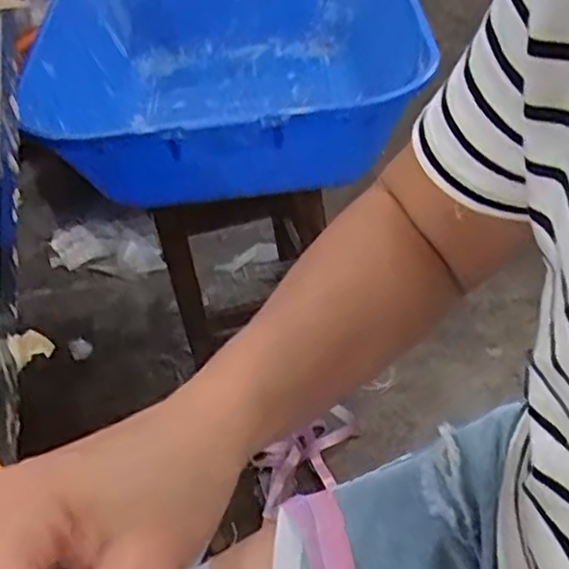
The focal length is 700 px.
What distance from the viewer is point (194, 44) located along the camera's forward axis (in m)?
1.211

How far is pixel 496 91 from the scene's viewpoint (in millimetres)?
288

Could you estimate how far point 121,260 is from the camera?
155.2cm

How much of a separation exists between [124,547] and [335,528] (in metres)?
0.246

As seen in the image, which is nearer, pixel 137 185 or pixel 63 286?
pixel 137 185

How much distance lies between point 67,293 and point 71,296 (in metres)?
0.016

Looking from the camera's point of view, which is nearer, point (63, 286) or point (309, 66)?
point (309, 66)

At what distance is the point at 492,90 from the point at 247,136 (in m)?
0.527

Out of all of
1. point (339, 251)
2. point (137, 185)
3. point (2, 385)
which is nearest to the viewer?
point (339, 251)

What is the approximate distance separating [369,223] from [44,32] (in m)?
0.674

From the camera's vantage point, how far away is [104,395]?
57.83 inches

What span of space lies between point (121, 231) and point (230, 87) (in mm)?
595

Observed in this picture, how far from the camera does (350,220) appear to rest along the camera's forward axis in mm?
378

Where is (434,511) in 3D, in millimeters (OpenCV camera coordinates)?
(88, 133, 409)

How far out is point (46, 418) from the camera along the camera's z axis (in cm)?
138.6

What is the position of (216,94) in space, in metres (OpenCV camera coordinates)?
(-0.113, -0.315, 1.166)

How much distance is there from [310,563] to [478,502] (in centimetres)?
10.8

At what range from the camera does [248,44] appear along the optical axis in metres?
1.193

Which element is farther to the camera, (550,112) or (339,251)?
(339,251)

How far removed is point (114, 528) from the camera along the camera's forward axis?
0.689 ft

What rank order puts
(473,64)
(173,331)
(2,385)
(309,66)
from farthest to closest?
(173,331) → (309,66) → (2,385) → (473,64)

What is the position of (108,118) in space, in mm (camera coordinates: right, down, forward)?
(-269, -254, 1073)

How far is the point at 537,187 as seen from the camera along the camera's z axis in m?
0.288
